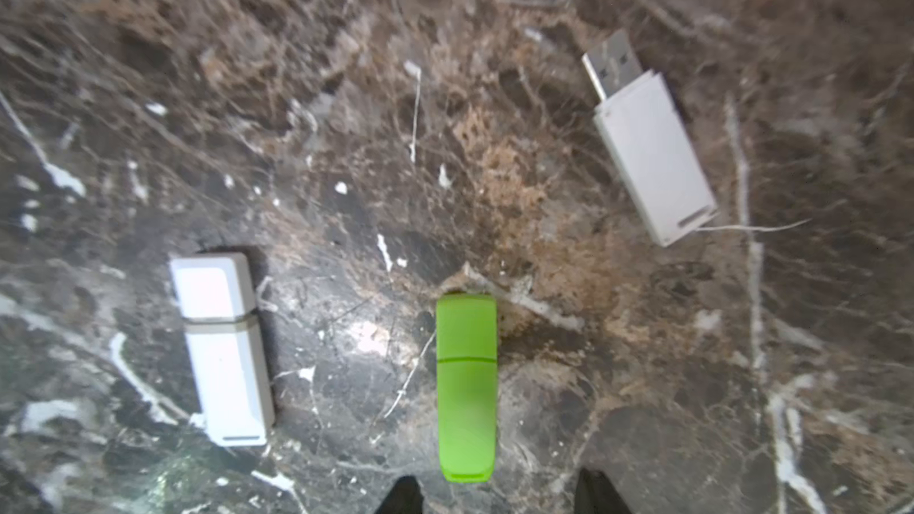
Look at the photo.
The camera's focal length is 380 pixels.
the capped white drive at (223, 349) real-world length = 2.3 in
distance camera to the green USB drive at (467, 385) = 4.6 in
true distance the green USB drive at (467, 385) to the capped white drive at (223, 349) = 2.8 in
